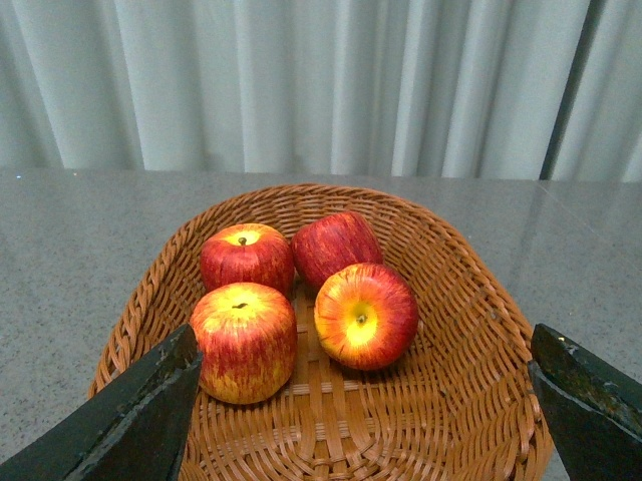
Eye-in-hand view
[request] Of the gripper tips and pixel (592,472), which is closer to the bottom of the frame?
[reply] pixel (592,472)
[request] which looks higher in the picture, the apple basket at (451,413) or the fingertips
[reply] the fingertips
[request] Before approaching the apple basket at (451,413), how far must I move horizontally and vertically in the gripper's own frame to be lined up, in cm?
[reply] 7.2 right, 14.1 down
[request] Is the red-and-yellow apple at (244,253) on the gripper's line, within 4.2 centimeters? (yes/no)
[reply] no
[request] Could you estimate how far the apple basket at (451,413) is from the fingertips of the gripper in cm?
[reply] 17.9
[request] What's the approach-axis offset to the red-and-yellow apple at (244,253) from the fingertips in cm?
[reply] 17.0
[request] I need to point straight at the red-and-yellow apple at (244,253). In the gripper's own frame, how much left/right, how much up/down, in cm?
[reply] 6.4 left, 7.9 down
